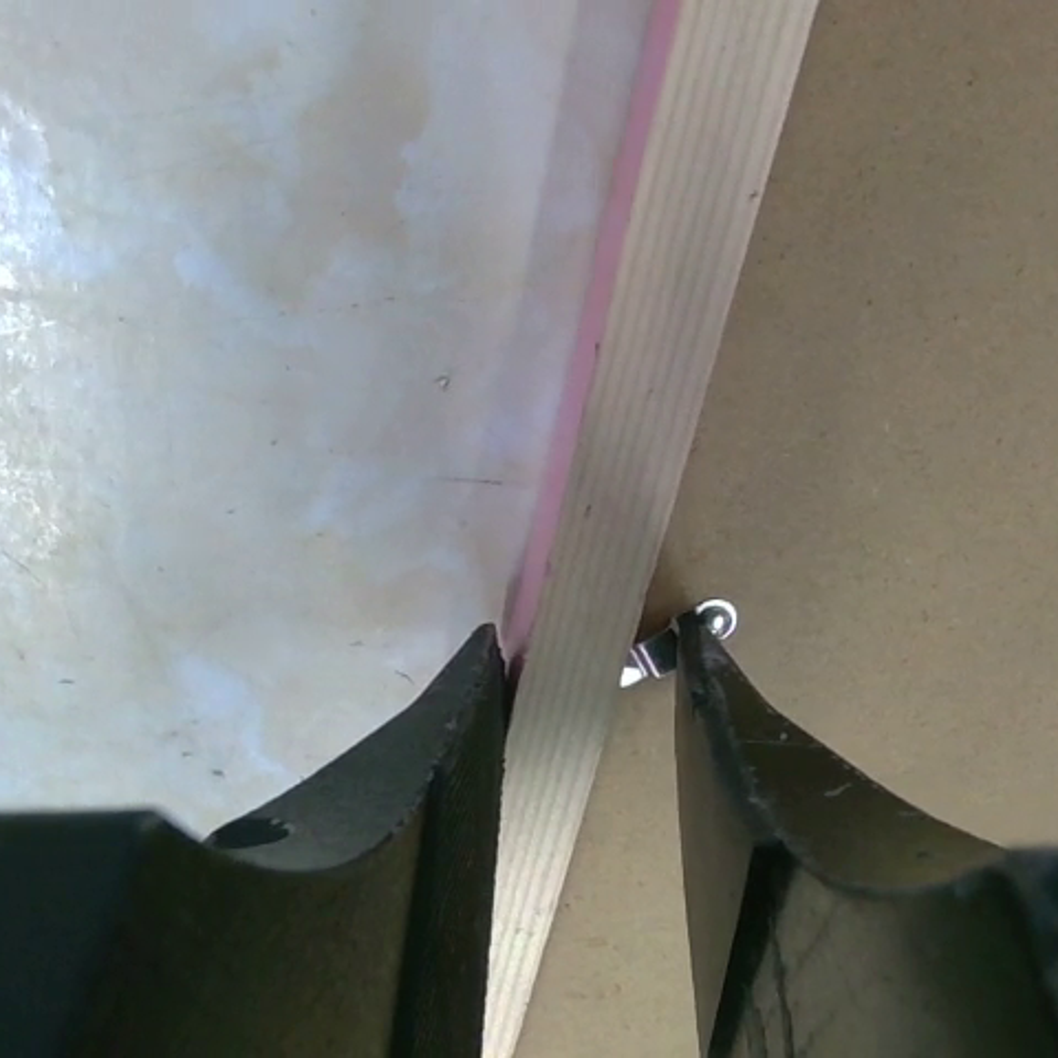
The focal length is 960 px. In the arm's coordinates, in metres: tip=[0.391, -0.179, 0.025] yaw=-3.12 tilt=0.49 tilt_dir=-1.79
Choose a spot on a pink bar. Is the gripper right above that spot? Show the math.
Pink bar: at (657, 42)
Going straight down, the gripper lands at: (589, 638)
Offset right in the picture ~ 0.009 m
Offset up in the picture ~ 0.086 m
Picture right, in the arm's axes = (cos(yaw), sin(yaw)) = (cos(-3.12), sin(-3.12)) = (-1.000, -0.022)
Picture up, in the arm's axes = (-sin(yaw), cos(yaw)) = (0.022, -1.000)
Move = offset right * picture right + offset up * picture up = 0.009 * (-1.000, -0.022) + 0.086 * (0.022, -1.000) = (-0.007, -0.086) m
Target = tip + move = (0.391, -0.179) + (-0.007, -0.086) = (0.384, -0.265) m
Distance to move = sqrt((-0.007)**2 + (-0.086)**2) = 0.086 m
Lined up (within 0.02 m)? 0.086 >= 0.02, so no
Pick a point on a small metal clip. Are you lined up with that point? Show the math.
Small metal clip: at (651, 655)
Going straight down, the gripper lands at: (589, 638)
Offset right in the picture ~ 0.011 m
Offset up in the picture ~ -0.005 m
Picture right, in the arm's axes = (cos(yaw), sin(yaw)) = (cos(-3.12), sin(-3.12)) = (-1.000, -0.022)
Picture up, in the arm's axes = (-sin(yaw), cos(yaw)) = (0.022, -1.000)
Move = offset right * picture right + offset up * picture up = 0.011 * (-1.000, -0.022) + (-0.005) * (0.022, -1.000) = (-0.011, 0.005) m
Target = tip + move = (0.391, -0.179) + (-0.011, 0.005) = (0.380, -0.174) m
Distance to move = sqrt((-0.011)**2 + 0.005**2) = 0.012 m
Lined up (within 0.02 m)? 0.012 < 0.02, so yes
